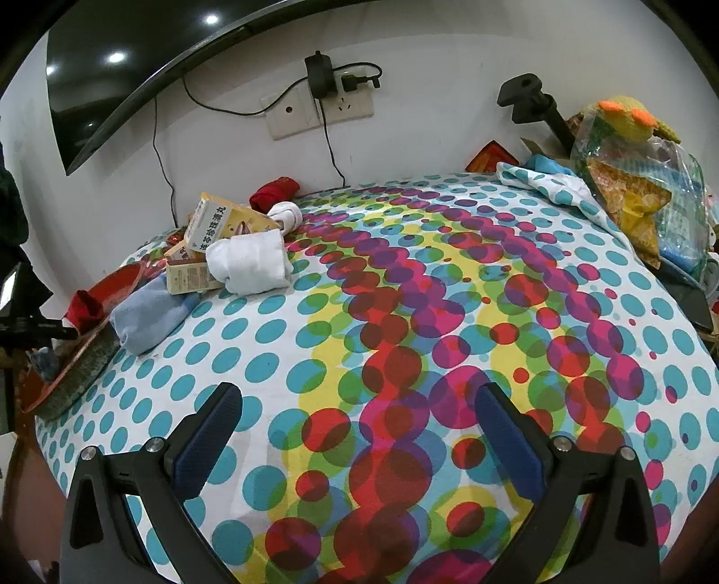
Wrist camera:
From this vantage point, how far off is the spot at (403, 525)? Reply in plain English.
=> Looking through the camera, the spot at (403, 525) is about 3.3 inches away.
Out of the spot at (197, 227) and the spot at (284, 143), which is closer in? Reply in plain English.
=> Between the spot at (284, 143) and the spot at (197, 227), the nearer to the camera turns out to be the spot at (197, 227).
For my depth test, please say which of the spot at (341, 274) and the spot at (482, 285) is the farther object. Reply in plain English.
=> Comparing how far the spot at (341, 274) and the spot at (482, 285) are from the camera, the farther is the spot at (341, 274).
I'd like the distance from the camera to the spot at (177, 436). Reply in plain English.
=> The distance from the camera to the spot at (177, 436) is 2.6 inches.
How far does the spot at (502, 263) sit from the spot at (482, 285)? Reply in plain English.
=> In the real scene, the spot at (482, 285) and the spot at (502, 263) are separated by 1.3 inches, point to point.
Tell me the distance between the spot at (341, 274) and the spot at (197, 227). Reply in plain English.
=> Going straight from the spot at (341, 274) to the spot at (197, 227) covers 5.5 inches.
